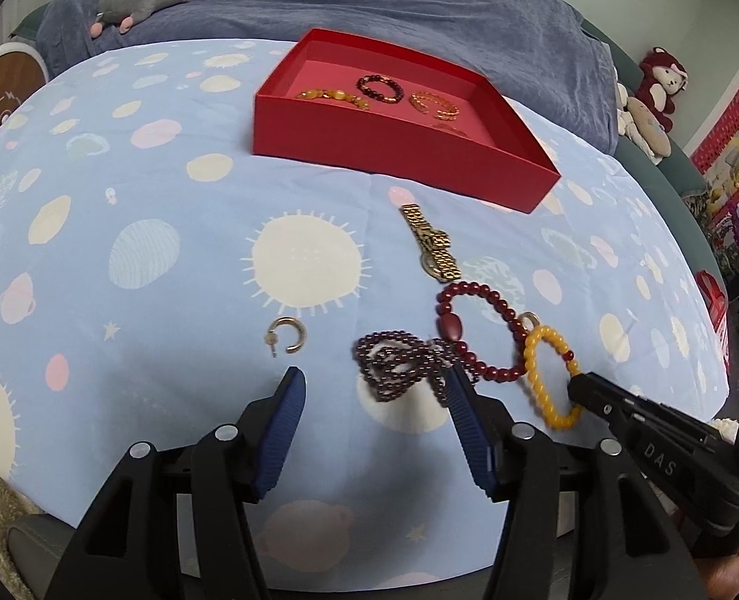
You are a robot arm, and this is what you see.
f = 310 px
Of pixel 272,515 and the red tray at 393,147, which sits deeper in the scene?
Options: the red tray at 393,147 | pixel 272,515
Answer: the red tray at 393,147
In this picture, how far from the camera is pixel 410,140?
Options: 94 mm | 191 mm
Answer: 191 mm
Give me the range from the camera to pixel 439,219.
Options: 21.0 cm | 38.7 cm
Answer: 21.0 cm
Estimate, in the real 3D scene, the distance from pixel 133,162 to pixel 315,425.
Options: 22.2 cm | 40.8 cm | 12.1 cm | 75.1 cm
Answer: 22.2 cm
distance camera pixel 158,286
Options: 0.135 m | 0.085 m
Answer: 0.135 m
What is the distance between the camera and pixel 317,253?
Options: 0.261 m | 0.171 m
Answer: 0.171 m
